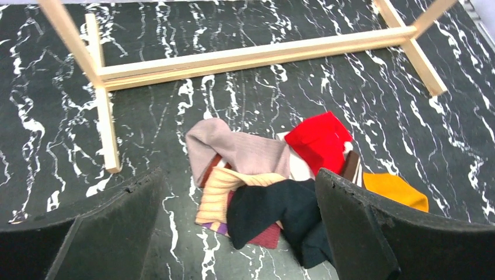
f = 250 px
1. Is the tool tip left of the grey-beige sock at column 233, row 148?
no
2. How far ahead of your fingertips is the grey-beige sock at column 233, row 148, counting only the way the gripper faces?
Close to 134 mm.
